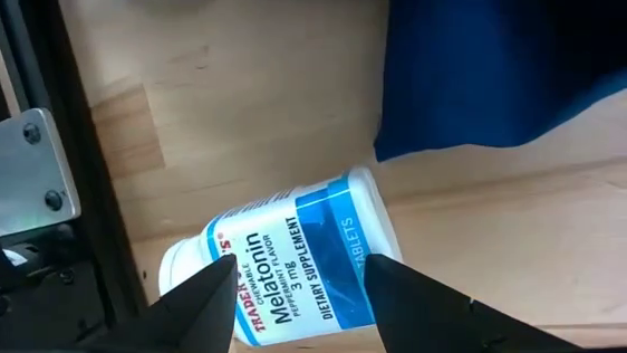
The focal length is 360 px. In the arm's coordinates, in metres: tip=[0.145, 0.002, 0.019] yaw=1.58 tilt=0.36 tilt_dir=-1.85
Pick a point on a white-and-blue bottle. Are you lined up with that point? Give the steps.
White-and-blue bottle: at (287, 274)
Going straight down, the gripper lands at: (308, 265)
Offset right in the picture ~ -0.007 m
Offset up in the picture ~ -0.004 m
Picture right, in the arm's axes = (cos(yaw), sin(yaw)) = (cos(1.58), sin(1.58)) = (-0.009, 1.000)
Picture up, in the arm's axes = (-sin(yaw), cos(yaw)) = (-1.000, -0.009)
Move = offset right * picture right + offset up * picture up = -0.007 * (-0.009, 1.000) + (-0.004) * (-1.000, -0.009) = (0.004, -0.007) m
Goal = tip + move = (0.145, 0.002) + (0.004, -0.007) = (0.149, -0.005) m
Distance to move = sqrt(0.004**2 + (-0.007)**2) = 0.008 m
Lined up (within 0.02 m)? 0.008 < 0.02, so yes
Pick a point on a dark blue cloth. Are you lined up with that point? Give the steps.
Dark blue cloth: at (503, 77)
Going straight down, the gripper lands at: (308, 265)
Offset right in the picture ~ 0.051 m
Offset up in the picture ~ 0.056 m
Picture right, in the arm's axes = (cos(yaw), sin(yaw)) = (cos(1.58), sin(1.58)) = (-0.009, 1.000)
Picture up, in the arm's axes = (-sin(yaw), cos(yaw)) = (-1.000, -0.009)
Move = offset right * picture right + offset up * picture up = 0.051 * (-0.009, 1.000) + 0.056 * (-1.000, -0.009) = (-0.056, 0.050) m
Goal = tip + move = (0.145, 0.002) + (-0.056, 0.050) = (0.089, 0.052) m
Distance to move = sqrt((-0.056)**2 + 0.050**2) = 0.075 m
Lined up (within 0.02 m)? 0.075 >= 0.02, so no
